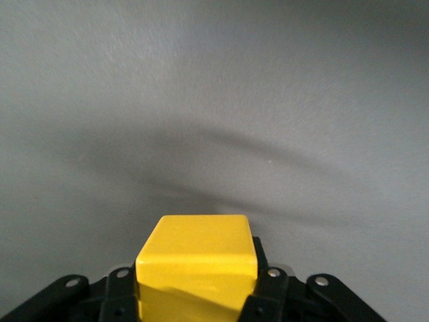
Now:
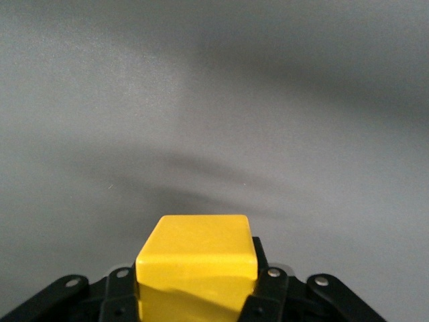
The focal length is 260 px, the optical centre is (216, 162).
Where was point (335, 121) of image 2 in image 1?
[412, 73]
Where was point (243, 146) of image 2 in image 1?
[273, 106]
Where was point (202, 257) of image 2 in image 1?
moved
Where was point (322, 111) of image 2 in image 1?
[393, 57]
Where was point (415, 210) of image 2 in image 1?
out of view
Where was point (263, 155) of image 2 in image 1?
[301, 120]
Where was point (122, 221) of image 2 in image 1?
[97, 206]
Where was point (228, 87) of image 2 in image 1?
[257, 16]
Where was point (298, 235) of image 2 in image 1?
[341, 236]
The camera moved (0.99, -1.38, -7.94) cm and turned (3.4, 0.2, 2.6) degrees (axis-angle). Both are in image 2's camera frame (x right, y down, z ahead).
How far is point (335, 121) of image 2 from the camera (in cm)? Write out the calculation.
Match in image 1: (412, 73)
Lens distortion: small
Corrected for the turn = (412, 73) rotated by (-3.4, -0.2, -2.6) degrees = (403, 82)
Shift in x = 403 − 335 = 68 px
Pixels from centre = 403 − 216 = 187 px
Depth = (focal length × move right − pixels from centre × move ahead) ÷ shift = (260 × 0.99 − 187 × (-7.94)) ÷ 68 = (257.4 − (-1484.78)) ÷ 68 = 1742.18 ÷ 68 = 25.6 cm
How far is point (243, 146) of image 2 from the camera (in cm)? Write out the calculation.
Match in image 1: (273, 106)
Lens distortion: small
Corrected for the turn = (273, 106) rotated by (-3.4, -0.2, -2.6) degrees = (269, 120)
Shift in x = 269 − 243 = 26 px
Pixels from centre = 269 − 216 = 53 px
Depth = (focal length × move right − pixels from centre × move ahead) ÷ shift = (260 × 0.99 − 53 × (-7.94)) ÷ 26 = (257.4 − (-420.82)) ÷ 26 = 678.22 ÷ 26 = 26.1 cm
